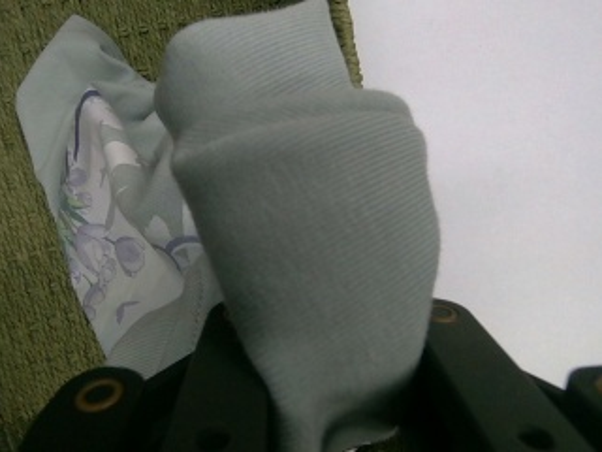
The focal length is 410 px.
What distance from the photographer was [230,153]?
0.062 meters

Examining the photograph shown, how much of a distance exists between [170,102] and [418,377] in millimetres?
65

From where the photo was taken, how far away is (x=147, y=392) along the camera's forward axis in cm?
6.6

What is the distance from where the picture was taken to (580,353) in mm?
351

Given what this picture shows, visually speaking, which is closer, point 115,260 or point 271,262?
point 271,262

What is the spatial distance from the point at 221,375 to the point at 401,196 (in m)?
0.041

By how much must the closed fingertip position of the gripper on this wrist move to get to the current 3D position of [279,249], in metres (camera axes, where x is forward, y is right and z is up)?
(-0.051, -0.006, 0.004)

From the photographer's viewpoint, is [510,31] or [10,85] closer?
[10,85]

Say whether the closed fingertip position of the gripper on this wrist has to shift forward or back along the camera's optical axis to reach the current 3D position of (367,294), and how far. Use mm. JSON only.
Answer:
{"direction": "back", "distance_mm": 49}

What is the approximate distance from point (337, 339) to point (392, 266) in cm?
1.5

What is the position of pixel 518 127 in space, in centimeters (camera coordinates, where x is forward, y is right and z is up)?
(32.4, 16.7, 7.6)

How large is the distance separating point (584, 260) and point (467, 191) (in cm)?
11.9

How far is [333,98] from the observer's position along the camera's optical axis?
0.065 m

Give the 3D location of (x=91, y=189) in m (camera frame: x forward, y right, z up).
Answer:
(0.243, -0.129, 0.023)

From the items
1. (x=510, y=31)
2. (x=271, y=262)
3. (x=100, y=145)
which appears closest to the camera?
(x=271, y=262)

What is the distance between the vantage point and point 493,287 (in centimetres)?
33.1

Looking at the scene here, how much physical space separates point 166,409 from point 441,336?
0.167 feet

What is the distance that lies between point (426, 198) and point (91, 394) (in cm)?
6.2

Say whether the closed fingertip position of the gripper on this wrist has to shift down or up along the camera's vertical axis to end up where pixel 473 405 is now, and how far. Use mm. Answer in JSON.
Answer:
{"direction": "down", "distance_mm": 17}

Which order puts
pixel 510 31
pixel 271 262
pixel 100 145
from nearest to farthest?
1. pixel 271 262
2. pixel 100 145
3. pixel 510 31

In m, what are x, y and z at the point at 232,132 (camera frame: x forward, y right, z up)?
(0.063, -0.011, 0.015)

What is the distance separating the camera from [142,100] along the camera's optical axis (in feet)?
0.840

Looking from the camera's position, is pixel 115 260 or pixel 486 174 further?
pixel 486 174

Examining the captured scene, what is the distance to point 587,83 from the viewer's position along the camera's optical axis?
33.2 centimetres

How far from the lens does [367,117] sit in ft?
0.210

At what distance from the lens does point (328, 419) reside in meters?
0.069

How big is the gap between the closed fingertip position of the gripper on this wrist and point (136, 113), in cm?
19.5
